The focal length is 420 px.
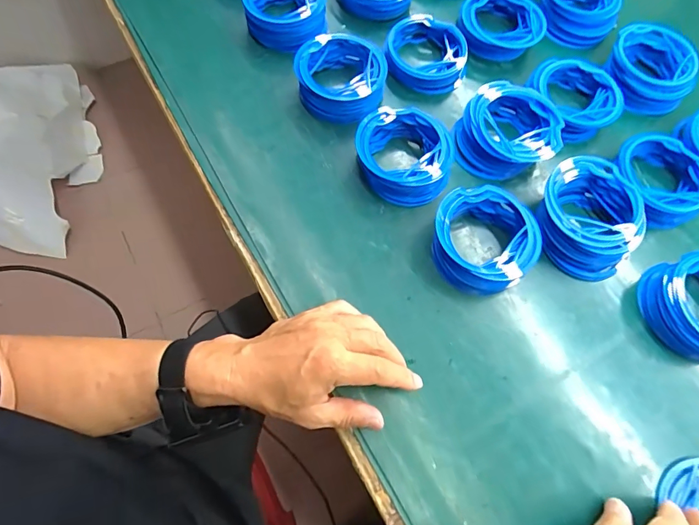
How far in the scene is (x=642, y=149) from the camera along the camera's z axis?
47.7 cm

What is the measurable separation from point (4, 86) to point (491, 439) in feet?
5.070

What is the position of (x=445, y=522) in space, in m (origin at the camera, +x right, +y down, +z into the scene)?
(0.078, 0.210, 0.343)

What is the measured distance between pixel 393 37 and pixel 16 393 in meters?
0.515

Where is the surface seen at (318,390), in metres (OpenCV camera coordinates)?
(-0.024, 0.100, 0.328)

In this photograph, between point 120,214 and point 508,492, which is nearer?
point 508,492

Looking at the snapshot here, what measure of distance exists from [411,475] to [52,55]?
161.4cm

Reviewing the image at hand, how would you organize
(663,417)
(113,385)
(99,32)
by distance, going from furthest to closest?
(99,32)
(663,417)
(113,385)

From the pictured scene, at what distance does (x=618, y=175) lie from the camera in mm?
432

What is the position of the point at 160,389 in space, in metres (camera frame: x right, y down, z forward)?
(-0.151, 0.101, 0.336)

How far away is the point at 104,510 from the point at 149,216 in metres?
1.230

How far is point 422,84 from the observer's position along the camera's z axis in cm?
50.4

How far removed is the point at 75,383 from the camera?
0.334 m

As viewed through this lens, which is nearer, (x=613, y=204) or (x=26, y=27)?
(x=613, y=204)

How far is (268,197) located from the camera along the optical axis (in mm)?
441

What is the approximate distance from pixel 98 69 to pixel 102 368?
134.0 centimetres

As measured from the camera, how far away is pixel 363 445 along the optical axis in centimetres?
36.3

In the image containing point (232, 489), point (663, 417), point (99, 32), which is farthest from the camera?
point (99, 32)

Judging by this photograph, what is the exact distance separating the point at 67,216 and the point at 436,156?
1.260 meters

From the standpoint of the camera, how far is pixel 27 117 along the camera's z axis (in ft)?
3.972

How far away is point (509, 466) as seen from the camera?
1.191 ft

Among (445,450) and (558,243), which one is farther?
(558,243)

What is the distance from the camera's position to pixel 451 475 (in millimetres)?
356
